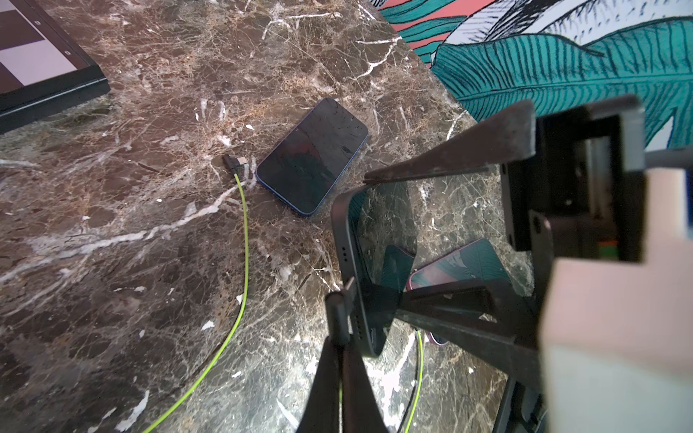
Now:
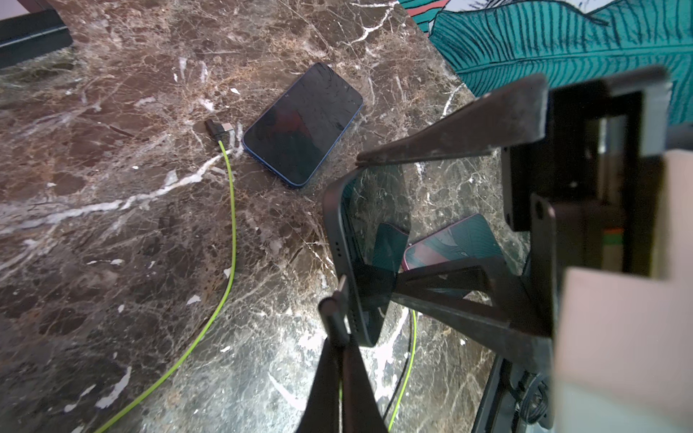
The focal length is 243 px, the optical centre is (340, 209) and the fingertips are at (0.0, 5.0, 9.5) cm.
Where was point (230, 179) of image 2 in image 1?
[244, 209]
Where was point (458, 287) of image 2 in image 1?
[463, 307]
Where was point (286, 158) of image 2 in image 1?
[296, 187]
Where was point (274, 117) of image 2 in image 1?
[284, 149]
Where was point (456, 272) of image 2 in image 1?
[461, 292]
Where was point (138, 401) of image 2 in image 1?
[154, 425]
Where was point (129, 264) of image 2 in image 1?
[151, 291]
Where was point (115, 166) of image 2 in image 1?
[141, 200]
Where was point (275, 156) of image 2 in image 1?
[285, 186]
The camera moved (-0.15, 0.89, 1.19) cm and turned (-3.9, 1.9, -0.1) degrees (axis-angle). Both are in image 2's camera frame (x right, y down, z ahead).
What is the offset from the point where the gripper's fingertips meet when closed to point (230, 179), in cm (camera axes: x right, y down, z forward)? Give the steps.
In image 1: (244, 209)
Lens distortion: small, but non-square pixels can throw off triangulation
Estimated depth ≈ 20.1 cm
Right of the camera ≈ -9.1 cm
Down from the camera ≈ -2.3 cm
Offset = (right, down, depth) - fingertips = (-9.1, -2.3, 20.1) - (0.0, 5.0, 9.5) = (-9.1, -7.3, 10.6) cm
Between the fingers? no
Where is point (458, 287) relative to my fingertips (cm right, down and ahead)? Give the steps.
In image 1: (463, 307)
Lens distortion: small
With the camera's turn undone = (463, 307) rotated by (3.9, -1.9, 0.1) degrees = (450, 287)
Shift in x = 450 - 458 = -8 px, too small to triangulate
Estimated depth ≈ 15.2 cm
Right of the camera ≈ 7.4 cm
Down from the camera ≈ 4.6 cm
Offset = (right, down, depth) - fingertips = (7.4, 4.6, 15.2) - (0.0, 5.0, 9.5) = (7.4, -0.4, 5.7) cm
Between the fingers? no
